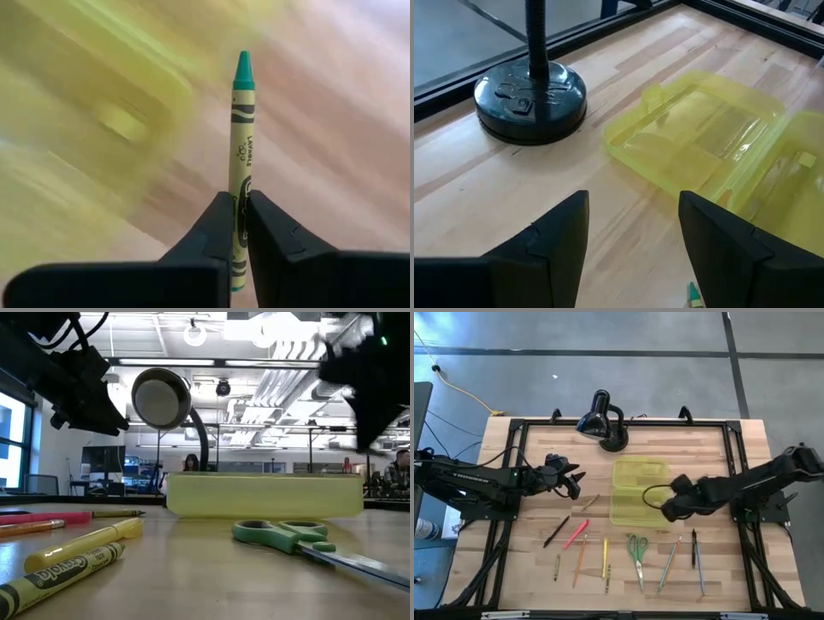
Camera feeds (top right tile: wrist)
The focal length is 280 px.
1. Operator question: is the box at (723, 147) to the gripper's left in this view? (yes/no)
No.
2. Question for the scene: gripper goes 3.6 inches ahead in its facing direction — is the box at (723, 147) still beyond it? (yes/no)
Yes.
